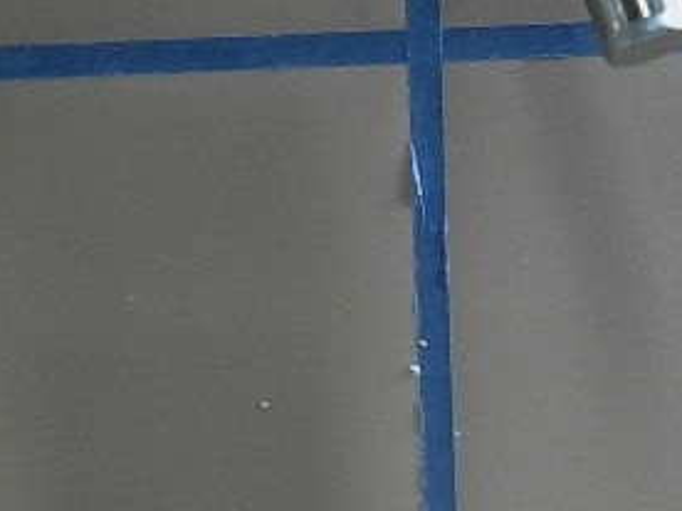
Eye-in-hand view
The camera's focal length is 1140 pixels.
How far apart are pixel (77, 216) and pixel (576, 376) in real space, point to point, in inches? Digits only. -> 6.1
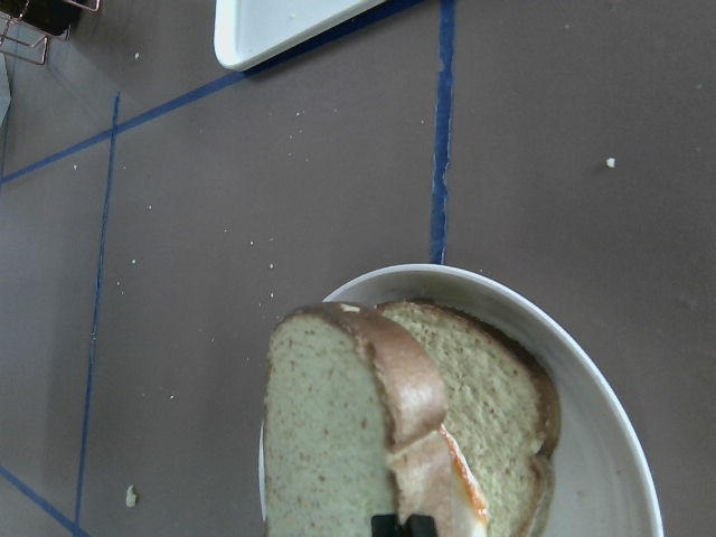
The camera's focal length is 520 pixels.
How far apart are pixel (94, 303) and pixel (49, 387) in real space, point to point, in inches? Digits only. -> 5.5
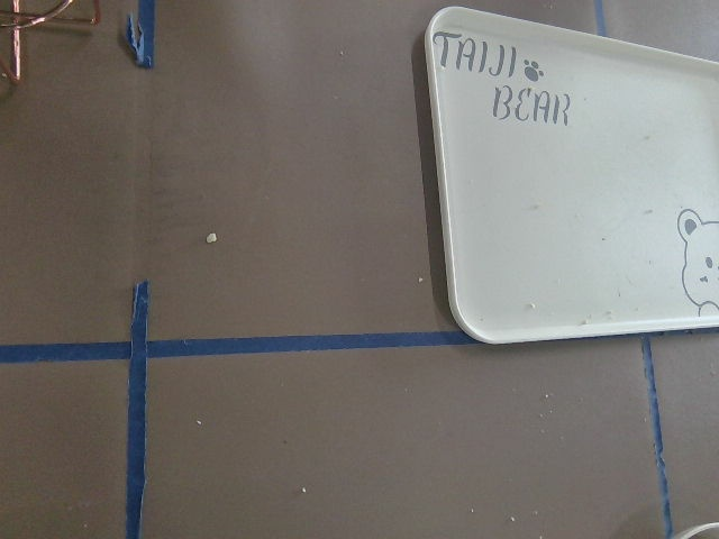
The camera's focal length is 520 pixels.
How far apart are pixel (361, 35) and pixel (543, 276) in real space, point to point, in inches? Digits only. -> 9.1
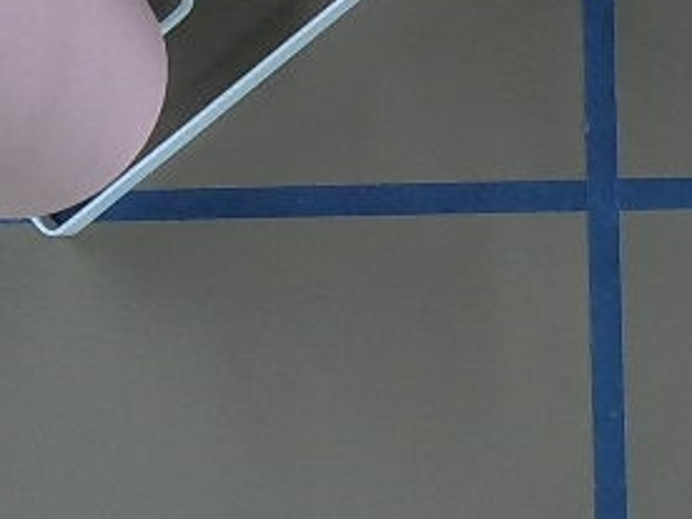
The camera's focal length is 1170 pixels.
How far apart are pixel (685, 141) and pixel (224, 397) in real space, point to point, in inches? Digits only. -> 6.5
